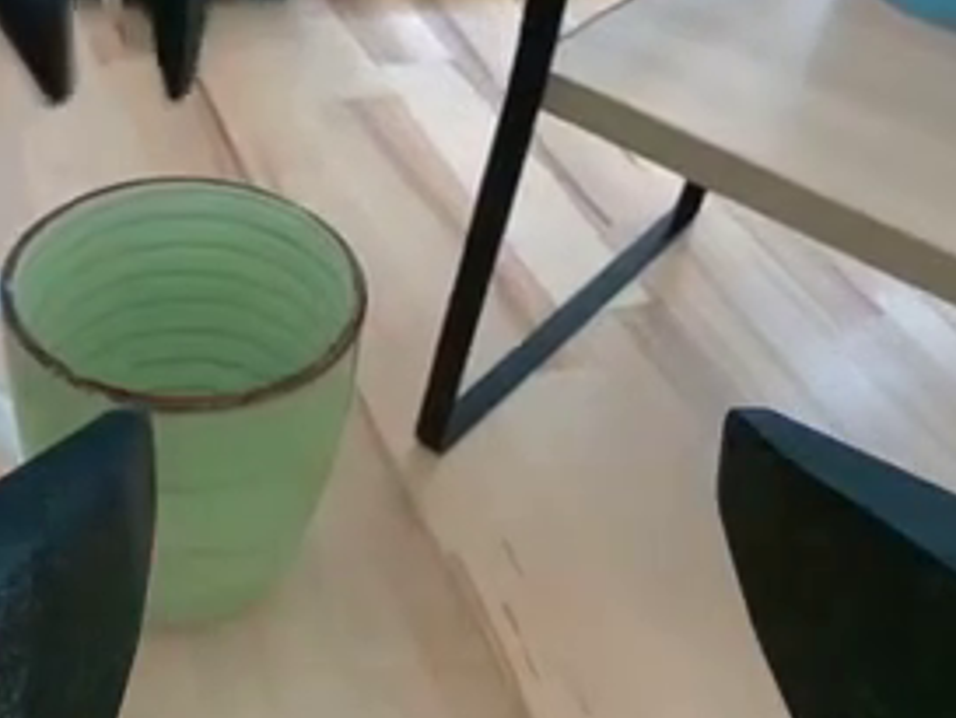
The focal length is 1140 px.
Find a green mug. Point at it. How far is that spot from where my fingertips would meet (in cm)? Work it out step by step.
Where the fingertips would meet: pixel (454, 450), depth ≈ 10.9 cm
Green mug: pixel (180, 295), depth ≈ 31.2 cm
Forward = object depth - fingertip depth = 31.2 - 10.9 = 20.3 cm
Right of the fingertips ≈ -5.5 cm
Down from the fingertips ≈ -0.8 cm
Total distance = sqrt(forward^2 + right^2 + down^2) = sqrt(20.3^2 + (-5.5)^2 + (-0.8)^2) = 21.0 cm
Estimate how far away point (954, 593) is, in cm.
7.2
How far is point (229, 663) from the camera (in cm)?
31.3
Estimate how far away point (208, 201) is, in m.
0.30
